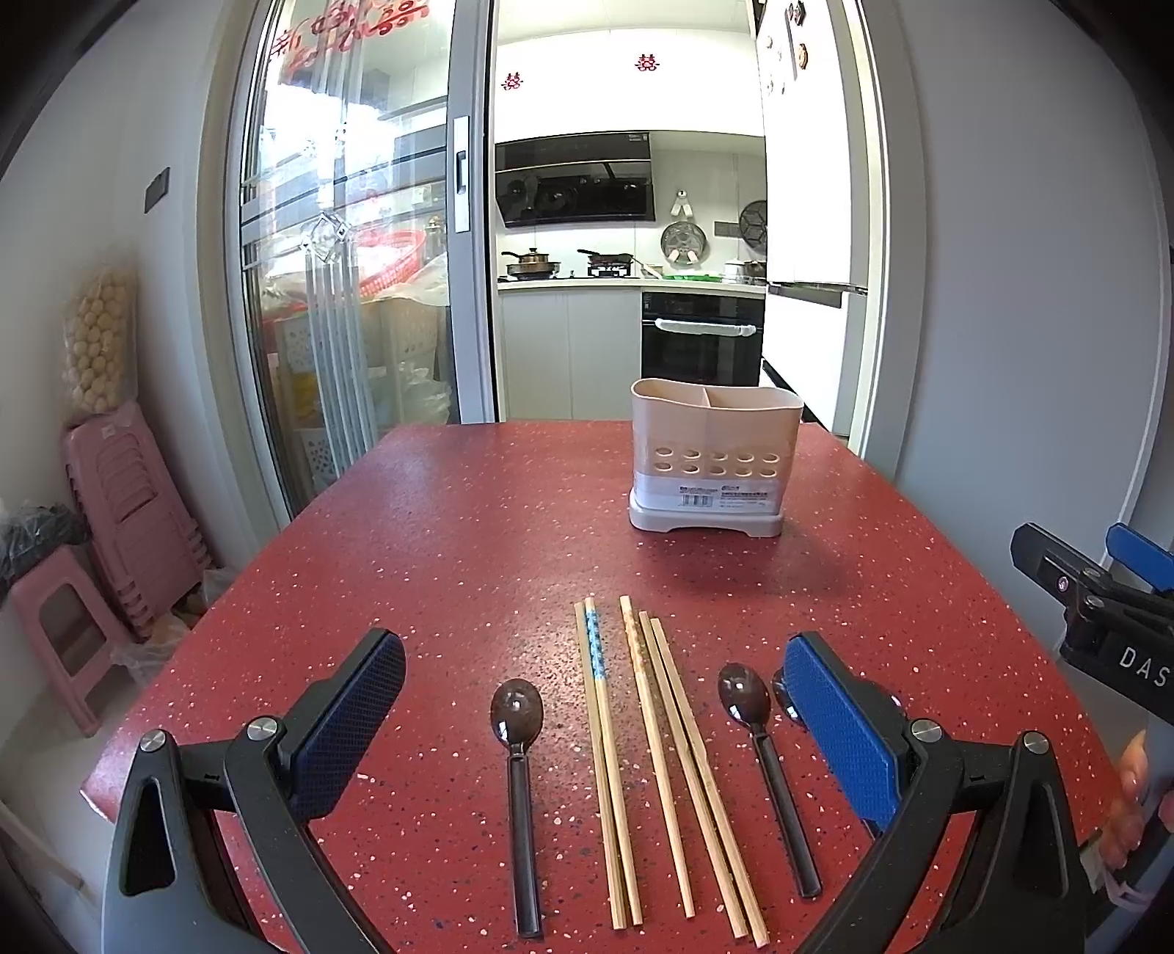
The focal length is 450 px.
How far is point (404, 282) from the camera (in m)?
0.77
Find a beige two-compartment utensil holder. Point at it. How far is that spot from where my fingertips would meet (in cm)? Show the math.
Where the fingertips would meet: pixel (591, 620), depth ≈ 13.1 cm
Beige two-compartment utensil holder: pixel (712, 458), depth ≈ 39.0 cm
Ahead = object depth − fingertip depth = 39.0 − 13.1 = 25.9 cm
Right of the fingertips ≈ 10.6 cm
Down from the fingertips ≈ -7.4 cm
Straight-line distance = √(ahead² + right² + down²) = √(25.9² + 10.6² + (-7.4)²) = 28.9 cm
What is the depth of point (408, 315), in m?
0.83
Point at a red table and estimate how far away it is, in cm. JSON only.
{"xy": [470, 558], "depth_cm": 39.6}
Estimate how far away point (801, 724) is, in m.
0.23
